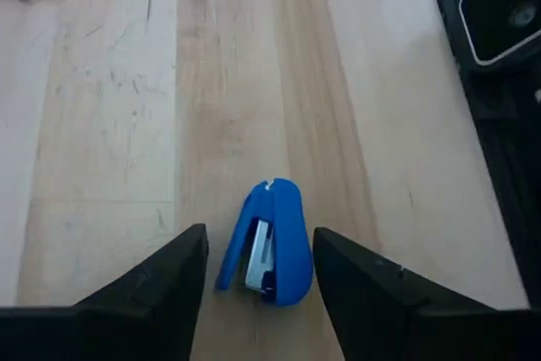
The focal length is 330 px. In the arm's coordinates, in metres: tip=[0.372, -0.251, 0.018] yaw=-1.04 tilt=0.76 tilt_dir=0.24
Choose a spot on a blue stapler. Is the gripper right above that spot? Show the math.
Blue stapler: at (267, 241)
Spot straight below the gripper: (260, 240)
Offset right in the image ≈ 0.002 m
Offset up in the image ≈ -0.001 m
Image right, in the arm's axes = (cos(yaw), sin(yaw)) = (cos(-1.04), sin(-1.04)) = (0.506, -0.862)
Image up, in the arm's axes = (-sin(yaw), cos(yaw)) = (0.862, 0.506)
Move = offset right * image right + offset up * image up = 0.002 * (0.506, -0.862) + (-0.001) * (0.862, 0.506) = (0.000, -0.002) m
Goal = tip + move = (0.372, -0.251) + (0.000, -0.002) = (0.372, -0.253) m
Length of the move = sqrt(0.000^2 + (-0.002)^2) = 0.002 m
Lined up (within 0.02 m)? 0.002 < 0.02, so yes
